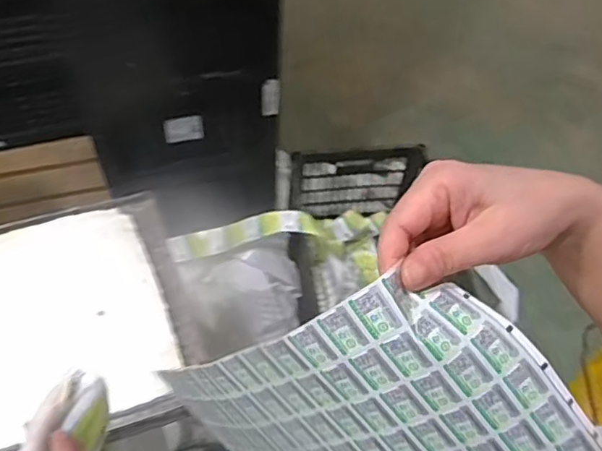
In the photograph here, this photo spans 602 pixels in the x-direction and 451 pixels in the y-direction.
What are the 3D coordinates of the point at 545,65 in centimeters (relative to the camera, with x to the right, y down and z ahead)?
(87.6, -55.7, 217.6)

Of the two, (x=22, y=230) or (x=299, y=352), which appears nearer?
(x=299, y=352)

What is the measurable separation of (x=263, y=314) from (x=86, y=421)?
95.6cm

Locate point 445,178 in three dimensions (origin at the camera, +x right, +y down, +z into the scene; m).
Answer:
(0.074, -0.022, 0.301)

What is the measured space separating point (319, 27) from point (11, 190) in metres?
1.13

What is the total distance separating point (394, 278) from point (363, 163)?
4.230ft

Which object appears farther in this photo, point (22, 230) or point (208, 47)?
point (208, 47)

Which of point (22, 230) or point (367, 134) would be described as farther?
point (367, 134)

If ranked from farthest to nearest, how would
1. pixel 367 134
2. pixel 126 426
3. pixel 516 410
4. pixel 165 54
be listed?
pixel 367 134 > pixel 165 54 > pixel 126 426 > pixel 516 410

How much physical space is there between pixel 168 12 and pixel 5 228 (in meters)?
0.47

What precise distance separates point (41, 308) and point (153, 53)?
0.51 meters

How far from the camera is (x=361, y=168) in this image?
156.6 centimetres

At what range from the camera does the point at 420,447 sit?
0.32m

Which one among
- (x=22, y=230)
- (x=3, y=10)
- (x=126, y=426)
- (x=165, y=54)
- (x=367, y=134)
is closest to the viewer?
(x=126, y=426)

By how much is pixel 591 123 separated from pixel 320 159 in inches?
45.42

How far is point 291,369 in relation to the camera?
0.31m

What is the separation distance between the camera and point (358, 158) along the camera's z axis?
155.0 cm

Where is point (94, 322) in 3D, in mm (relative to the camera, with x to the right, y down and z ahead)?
(-315, 151, 858)

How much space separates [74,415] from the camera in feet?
1.41

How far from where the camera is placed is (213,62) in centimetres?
114.3

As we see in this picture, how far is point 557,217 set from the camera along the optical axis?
30.2cm

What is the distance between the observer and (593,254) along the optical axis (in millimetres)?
324

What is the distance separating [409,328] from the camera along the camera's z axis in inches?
11.23
